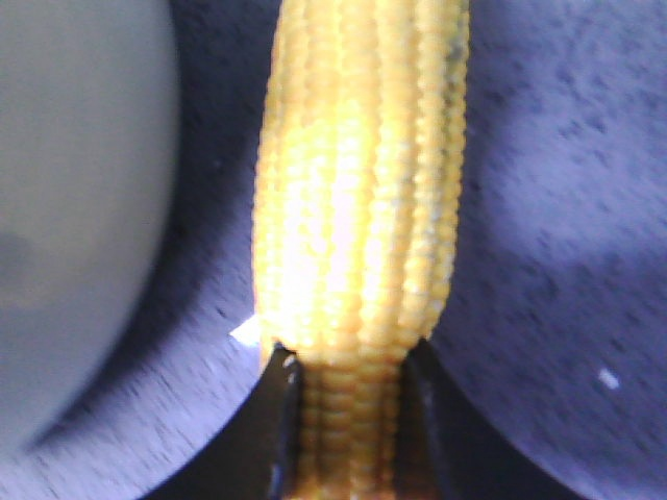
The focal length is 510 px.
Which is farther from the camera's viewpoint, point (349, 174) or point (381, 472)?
point (349, 174)

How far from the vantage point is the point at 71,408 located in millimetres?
176

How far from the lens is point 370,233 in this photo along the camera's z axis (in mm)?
96

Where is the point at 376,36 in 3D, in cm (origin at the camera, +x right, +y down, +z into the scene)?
(0.7, -3.8, 9.7)

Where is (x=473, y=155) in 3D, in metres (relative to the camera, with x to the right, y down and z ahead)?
(0.037, -0.023, 0.140)

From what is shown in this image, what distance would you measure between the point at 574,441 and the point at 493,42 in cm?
10.8

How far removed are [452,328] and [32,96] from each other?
12.3 centimetres

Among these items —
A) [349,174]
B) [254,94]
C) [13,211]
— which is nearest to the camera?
[349,174]

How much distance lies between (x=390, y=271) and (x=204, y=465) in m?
0.05

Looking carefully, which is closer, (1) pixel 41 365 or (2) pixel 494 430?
(2) pixel 494 430

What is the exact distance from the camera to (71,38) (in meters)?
0.13

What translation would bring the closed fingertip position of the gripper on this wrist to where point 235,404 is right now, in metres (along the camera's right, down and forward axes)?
(-0.033, 0.020, 0.043)

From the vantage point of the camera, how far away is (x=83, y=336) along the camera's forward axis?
0.14m

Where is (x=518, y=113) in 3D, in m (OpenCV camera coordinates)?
(0.049, -0.034, 0.138)

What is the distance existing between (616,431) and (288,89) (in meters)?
0.12

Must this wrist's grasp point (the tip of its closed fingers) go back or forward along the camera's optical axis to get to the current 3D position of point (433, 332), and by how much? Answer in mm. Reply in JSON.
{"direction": "forward", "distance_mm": 28}

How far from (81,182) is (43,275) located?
0.02 m

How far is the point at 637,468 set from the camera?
132 mm

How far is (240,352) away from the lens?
15.9 centimetres

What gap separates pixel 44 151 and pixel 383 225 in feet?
0.28

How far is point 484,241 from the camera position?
14.1 centimetres

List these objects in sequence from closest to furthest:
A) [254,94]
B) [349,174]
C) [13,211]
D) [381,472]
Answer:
[381,472] < [349,174] < [13,211] < [254,94]

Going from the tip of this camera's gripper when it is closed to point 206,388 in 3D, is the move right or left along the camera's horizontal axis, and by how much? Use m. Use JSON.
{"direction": "left", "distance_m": 0.043}

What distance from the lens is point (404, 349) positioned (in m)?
0.10

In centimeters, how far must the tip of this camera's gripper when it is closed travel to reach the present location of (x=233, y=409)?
5.9

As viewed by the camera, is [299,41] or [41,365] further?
[41,365]

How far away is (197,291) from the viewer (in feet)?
0.54
